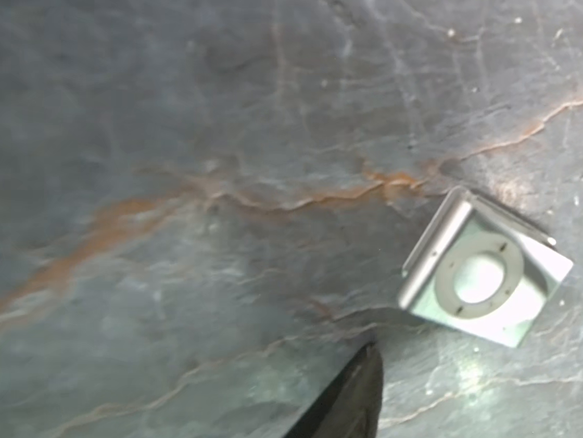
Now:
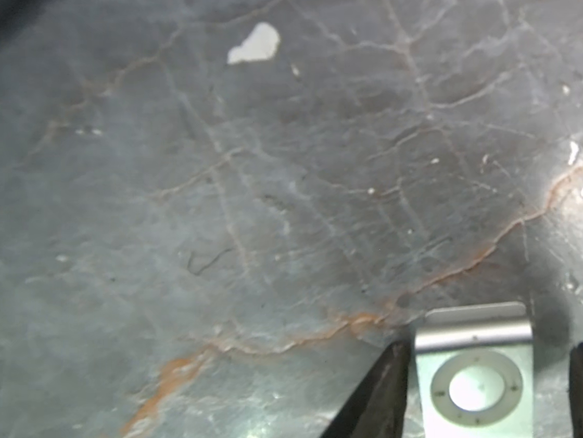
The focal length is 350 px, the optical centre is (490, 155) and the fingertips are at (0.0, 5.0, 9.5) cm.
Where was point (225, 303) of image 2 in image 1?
[235, 130]
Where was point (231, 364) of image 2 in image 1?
[216, 218]
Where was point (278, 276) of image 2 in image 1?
[317, 108]
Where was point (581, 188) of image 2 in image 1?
out of view
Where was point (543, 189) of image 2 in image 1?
out of view
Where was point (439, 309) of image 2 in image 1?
[478, 183]
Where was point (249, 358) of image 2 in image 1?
[243, 212]
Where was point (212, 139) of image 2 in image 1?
out of view
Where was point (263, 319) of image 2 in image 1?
[281, 161]
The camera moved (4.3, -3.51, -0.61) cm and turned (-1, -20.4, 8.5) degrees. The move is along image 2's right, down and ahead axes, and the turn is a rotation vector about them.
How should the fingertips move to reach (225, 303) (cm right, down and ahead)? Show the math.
Match in image 1: (235, 130)
Lens distortion: small
With the camera's turn undone = (235, 130) rotated by (1, 20.4, -8.5) degrees = (390, 152)
Parallax in x = 390 − 225 = 165 px
Pixels from centre = 390 − 490 = -100 px
Depth = (focal length × move right − pixels from centre × move ahead) ÷ parallax = (350 × 4.3 − (-100) × (-0.61)) ÷ 165 = (1505 − 61) ÷ 165 = 1444 ÷ 165 = 8.8 cm
Right of the camera ≈ -6.7 cm
Down from the camera ≈ 3.5 cm
Offset = (right, down, depth) − fingertips = (-6.7, 3.5, 8.8) − (0.0, 5.0, 9.5) = (-6.7, -1.5, -0.7) cm
Would closing now pinch that exact spot? no
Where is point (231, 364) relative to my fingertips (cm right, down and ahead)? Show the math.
Match in image 1: (216, 218)
Lens distortion: small
With the camera's turn undone = (216, 218) rotated by (1, 20.4, -8.5) degrees = (388, 226)
Parallax in x = 388 − 231 = 157 px
Pixels from centre = 388 − 490 = -102 px
Depth = (focal length × move right − pixels from centre × move ahead) ÷ parallax = (350 × 4.3 − (-102) × (-0.61)) ÷ 157 = (1505 − 62.22) ÷ 157 = 1442.78 ÷ 157 = 9.2 cm
Right of the camera ≈ -6.8 cm
Down from the camera ≈ 5.1 cm
Offset = (right, down, depth) − fingertips = (-6.8, 5.1, 9.2) − (0.0, 5.0, 9.5) = (-6.8, 0.1, -0.3) cm
Would closing now pinch that exact spot? no
